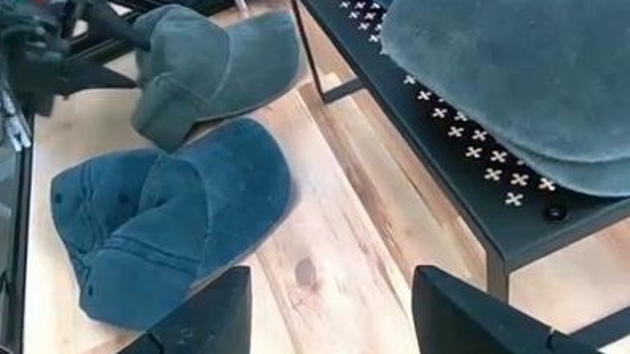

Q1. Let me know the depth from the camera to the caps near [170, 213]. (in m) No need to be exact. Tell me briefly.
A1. Depth: 0.42 m.

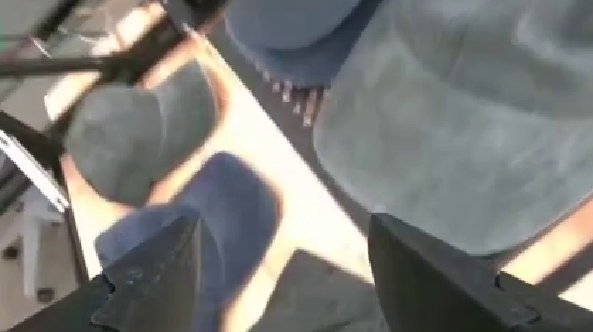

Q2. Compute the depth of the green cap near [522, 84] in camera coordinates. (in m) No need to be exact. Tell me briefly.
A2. Roughly 0.20 m from the viewpoint.

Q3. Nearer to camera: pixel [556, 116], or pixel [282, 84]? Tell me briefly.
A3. Going with pixel [556, 116].

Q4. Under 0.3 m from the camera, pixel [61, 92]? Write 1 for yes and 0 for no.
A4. 0

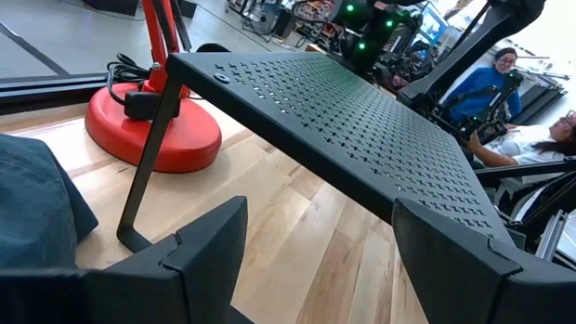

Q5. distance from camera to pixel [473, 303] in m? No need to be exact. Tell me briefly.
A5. 0.07 m or so.

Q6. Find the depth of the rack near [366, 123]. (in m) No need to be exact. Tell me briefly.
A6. Roughly 0.23 m.

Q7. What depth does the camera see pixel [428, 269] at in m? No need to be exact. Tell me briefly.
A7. Somewhere near 0.08 m.

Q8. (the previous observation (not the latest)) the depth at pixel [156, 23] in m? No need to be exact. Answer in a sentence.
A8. Pixel [156, 23] sits about 0.74 m away.

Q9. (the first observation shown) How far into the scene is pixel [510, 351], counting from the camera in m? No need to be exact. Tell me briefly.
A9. About 0.07 m from the camera.

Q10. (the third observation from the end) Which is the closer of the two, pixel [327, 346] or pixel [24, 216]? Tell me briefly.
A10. pixel [327, 346]

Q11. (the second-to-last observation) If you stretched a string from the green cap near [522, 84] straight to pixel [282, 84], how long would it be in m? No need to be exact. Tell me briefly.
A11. Looks like 0.19 m.

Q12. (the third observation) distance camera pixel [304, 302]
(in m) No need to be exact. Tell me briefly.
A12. Around 0.30 m.

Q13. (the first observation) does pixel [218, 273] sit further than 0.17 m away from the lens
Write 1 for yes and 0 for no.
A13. 1

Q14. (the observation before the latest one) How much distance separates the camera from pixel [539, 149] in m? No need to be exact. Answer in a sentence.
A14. It's roughly 0.21 m from the lens.

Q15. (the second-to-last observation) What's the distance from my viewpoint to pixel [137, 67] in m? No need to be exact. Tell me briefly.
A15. Somewhere near 0.71 m.

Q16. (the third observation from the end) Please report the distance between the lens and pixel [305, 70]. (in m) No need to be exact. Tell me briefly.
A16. Approximately 0.57 m.

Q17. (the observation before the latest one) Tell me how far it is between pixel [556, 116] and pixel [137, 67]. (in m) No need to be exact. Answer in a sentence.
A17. It comes to 0.63 m.

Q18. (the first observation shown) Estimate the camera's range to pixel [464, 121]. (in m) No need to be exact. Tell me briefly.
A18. Roughly 0.26 m from the viewpoint.

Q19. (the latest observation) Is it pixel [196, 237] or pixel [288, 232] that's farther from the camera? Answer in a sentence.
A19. The farther one is pixel [288, 232].

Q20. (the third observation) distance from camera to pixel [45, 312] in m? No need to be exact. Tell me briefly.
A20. Estimated at 0.04 m.

